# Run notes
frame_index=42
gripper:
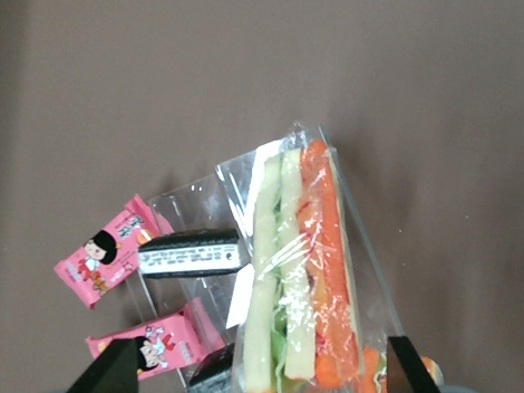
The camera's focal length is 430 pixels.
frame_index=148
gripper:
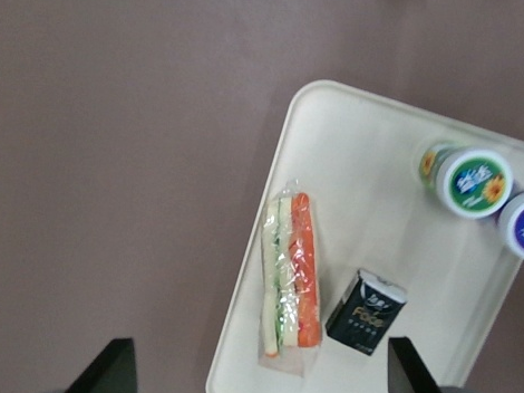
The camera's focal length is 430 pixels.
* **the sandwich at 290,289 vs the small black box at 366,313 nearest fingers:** The sandwich.
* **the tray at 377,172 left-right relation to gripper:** Right.
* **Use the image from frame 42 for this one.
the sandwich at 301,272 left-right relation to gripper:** Right.
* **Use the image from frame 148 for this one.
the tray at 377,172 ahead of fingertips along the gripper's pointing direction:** 11 inches.
